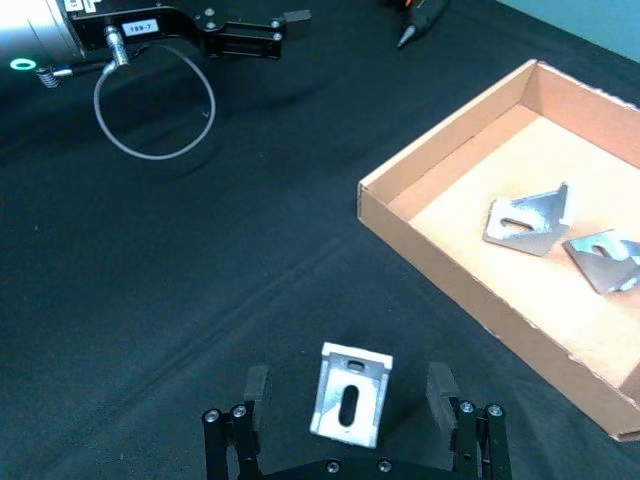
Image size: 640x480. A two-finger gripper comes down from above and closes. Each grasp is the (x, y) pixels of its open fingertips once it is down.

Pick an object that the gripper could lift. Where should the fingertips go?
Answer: [[528, 174], [554, 283]]

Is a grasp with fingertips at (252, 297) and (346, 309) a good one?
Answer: No

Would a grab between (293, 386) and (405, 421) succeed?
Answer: Yes

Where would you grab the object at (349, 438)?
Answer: [[297, 389], [402, 413]]

